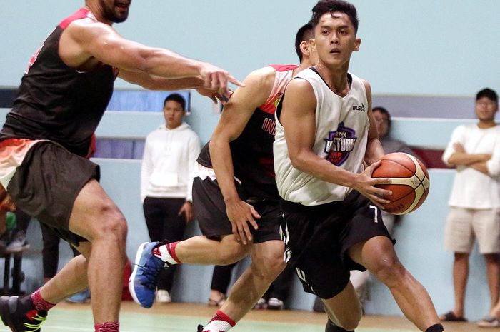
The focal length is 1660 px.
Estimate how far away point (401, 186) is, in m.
7.819
